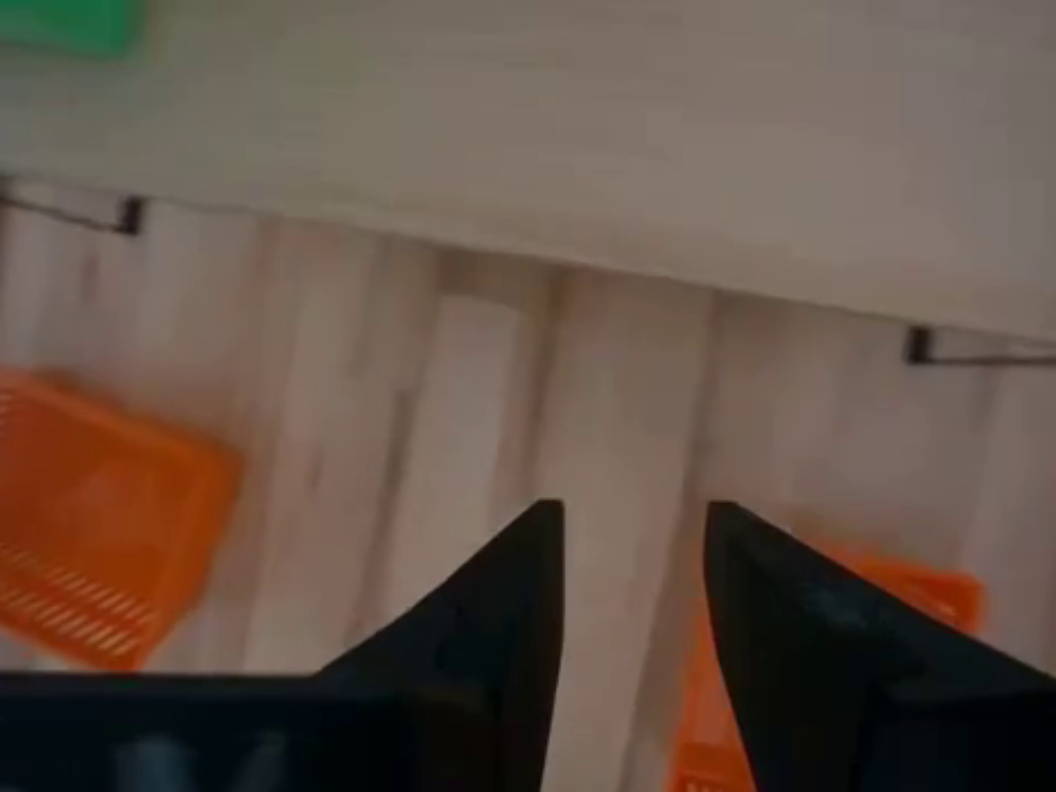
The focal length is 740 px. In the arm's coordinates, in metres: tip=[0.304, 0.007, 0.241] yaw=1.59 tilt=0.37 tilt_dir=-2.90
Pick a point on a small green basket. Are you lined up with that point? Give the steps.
Small green basket: at (68, 32)
Where the gripper would land: (646, 458)
Error right in the picture: about -0.156 m
Error up in the picture: about 0.125 m
Picture right, in the arm's axes = (cos(yaw), sin(yaw)) = (cos(1.59), sin(1.59)) = (-0.019, 1.000)
Picture up, in the arm's axes = (-sin(yaw), cos(yaw)) = (-1.000, -0.019)
Move = error right * picture right + error up * picture up = -0.156 * (-0.019, 1.000) + 0.125 * (-1.000, -0.019) = (-0.122, -0.158) m
Target = tip + move = (0.304, 0.007) + (-0.122, -0.158) = (0.182, -0.151) m
Length of the move = sqrt((-0.122)^2 + (-0.158)^2) = 0.200 m
Lined up (within 0.02 m)? 0.200 >= 0.02, so no
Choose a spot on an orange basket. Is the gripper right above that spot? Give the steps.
Orange basket: at (44, 517)
Where the gripper would land: (646, 458)
Error right in the picture: about -0.302 m
Error up in the picture: about -0.028 m
Picture right, in the arm's axes = (cos(yaw), sin(yaw)) = (cos(1.59), sin(1.59)) = (-0.019, 1.000)
Picture up, in the arm's axes = (-sin(yaw), cos(yaw)) = (-1.000, -0.019)
Move = error right * picture right + error up * picture up = -0.302 * (-0.019, 1.000) + (-0.028) * (-1.000, -0.019) = (0.034, -0.301) m
Target = tip + move = (0.304, 0.007) + (0.034, -0.301) = (0.338, -0.294) m
Length of the move = sqrt(0.034^2 + (-0.301)^2) = 0.303 m
Lined up (within 0.02 m)? 0.303 >= 0.02, so no
